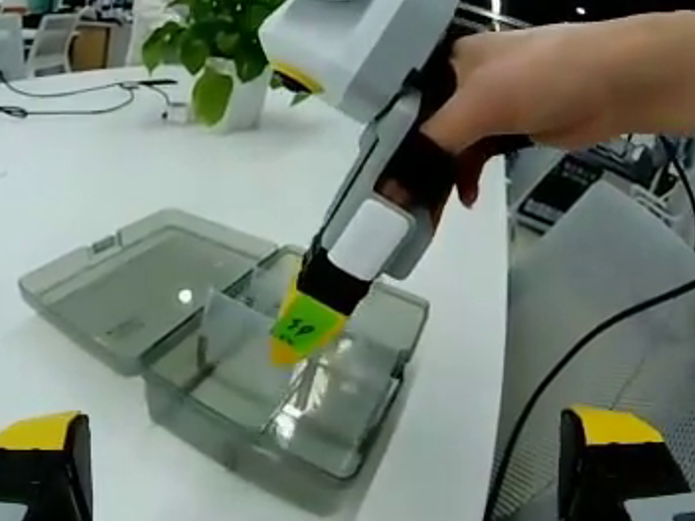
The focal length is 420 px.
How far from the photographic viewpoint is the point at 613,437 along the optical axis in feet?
0.268

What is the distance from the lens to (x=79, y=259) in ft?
0.822

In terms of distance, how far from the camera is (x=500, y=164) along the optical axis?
1046mm

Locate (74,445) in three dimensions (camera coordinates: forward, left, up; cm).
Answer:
(7.6, 6.3, -4.5)

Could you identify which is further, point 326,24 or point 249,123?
point 249,123

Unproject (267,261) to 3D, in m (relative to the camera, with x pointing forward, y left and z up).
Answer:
(0.283, 0.055, -0.001)

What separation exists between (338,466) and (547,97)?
206 mm

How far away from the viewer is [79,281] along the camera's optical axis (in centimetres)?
23.6

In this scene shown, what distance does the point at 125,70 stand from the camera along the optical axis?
41.80 inches

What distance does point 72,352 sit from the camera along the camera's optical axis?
0.707 feet

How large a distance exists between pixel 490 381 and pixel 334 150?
53.8cm

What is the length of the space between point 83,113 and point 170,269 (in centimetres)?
55.6

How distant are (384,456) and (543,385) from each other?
125mm

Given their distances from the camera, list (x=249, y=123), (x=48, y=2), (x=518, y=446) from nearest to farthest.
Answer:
(x=518, y=446), (x=249, y=123), (x=48, y=2)

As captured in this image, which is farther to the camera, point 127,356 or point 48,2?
point 48,2

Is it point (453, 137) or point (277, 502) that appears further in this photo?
point (277, 502)

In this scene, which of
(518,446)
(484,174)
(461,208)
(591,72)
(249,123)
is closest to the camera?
(591,72)

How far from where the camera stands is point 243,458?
181 millimetres

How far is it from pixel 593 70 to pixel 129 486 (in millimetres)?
277

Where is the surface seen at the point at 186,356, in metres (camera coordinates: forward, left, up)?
(0.221, 0.091, -0.056)

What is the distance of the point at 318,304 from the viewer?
0.558 feet

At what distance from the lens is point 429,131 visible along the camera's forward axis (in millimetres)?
147

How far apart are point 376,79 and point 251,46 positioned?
56.6cm
